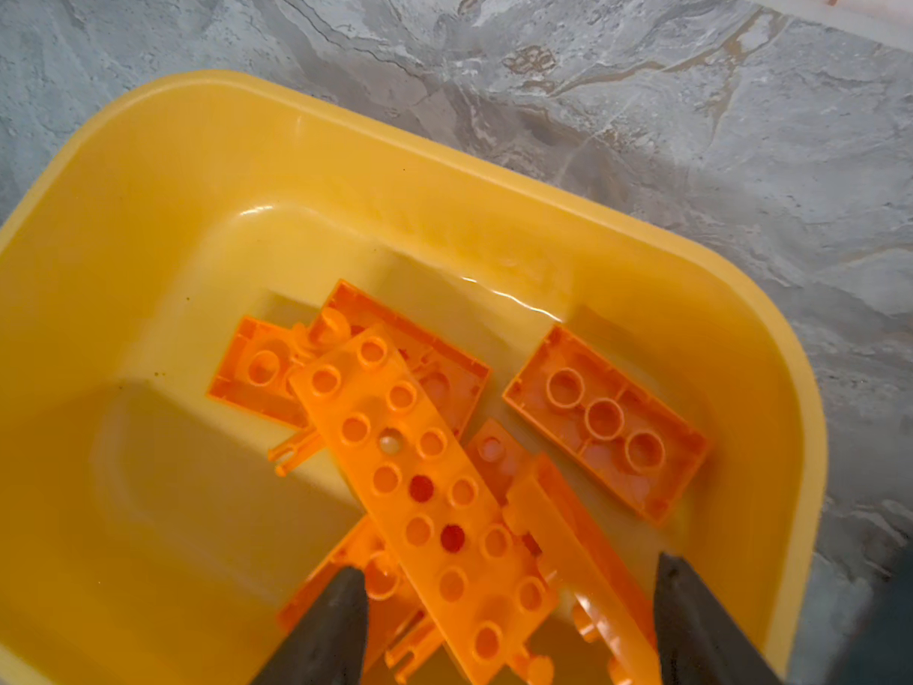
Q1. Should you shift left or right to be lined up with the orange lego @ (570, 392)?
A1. Right.

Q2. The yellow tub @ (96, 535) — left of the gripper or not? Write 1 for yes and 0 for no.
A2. 1

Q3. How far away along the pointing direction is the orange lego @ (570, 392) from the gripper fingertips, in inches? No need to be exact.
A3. About 3 in.

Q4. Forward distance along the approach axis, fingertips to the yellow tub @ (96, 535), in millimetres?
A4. About 63 mm.

